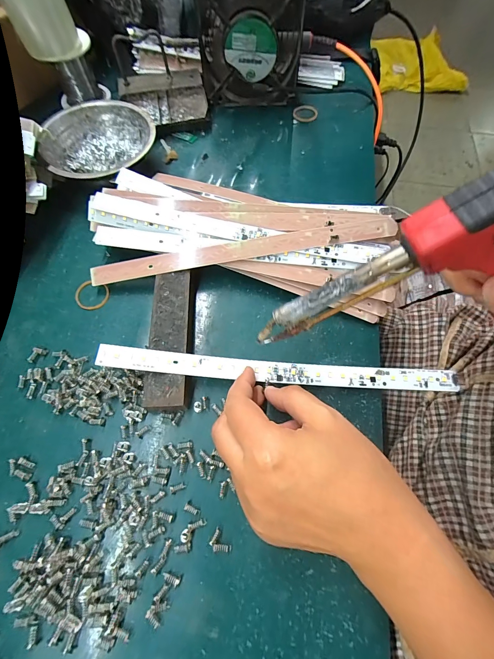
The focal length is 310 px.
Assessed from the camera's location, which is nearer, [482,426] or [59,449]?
[59,449]

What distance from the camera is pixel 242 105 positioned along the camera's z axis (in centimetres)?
42.4

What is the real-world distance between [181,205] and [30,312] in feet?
0.57

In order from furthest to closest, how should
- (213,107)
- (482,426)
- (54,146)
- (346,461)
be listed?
1. (213,107)
2. (54,146)
3. (482,426)
4. (346,461)

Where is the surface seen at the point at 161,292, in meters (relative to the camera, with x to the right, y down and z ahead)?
(-0.076, -0.033, 0.275)

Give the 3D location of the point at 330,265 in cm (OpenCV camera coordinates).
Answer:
(7.6, -5.8, 28.1)

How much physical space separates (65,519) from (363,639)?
207mm

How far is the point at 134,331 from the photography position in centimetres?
28.0

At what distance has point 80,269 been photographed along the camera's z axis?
30.9cm

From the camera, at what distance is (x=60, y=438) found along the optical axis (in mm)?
238

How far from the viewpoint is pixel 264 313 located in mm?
287

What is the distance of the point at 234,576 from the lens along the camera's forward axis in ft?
0.67

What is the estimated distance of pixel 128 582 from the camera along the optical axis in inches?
7.85

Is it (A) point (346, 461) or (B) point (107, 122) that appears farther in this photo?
(B) point (107, 122)

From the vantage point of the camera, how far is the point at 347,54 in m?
0.43

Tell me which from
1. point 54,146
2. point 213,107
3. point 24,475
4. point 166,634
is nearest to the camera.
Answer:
point 166,634

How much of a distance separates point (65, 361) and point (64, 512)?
11.4 centimetres

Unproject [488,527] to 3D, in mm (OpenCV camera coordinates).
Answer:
(189, 155, 241)

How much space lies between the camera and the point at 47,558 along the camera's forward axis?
7.85 inches

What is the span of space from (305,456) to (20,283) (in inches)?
12.27

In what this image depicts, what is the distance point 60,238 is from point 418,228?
33.6cm

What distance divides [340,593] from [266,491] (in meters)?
0.10

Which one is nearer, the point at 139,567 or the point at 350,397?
the point at 139,567
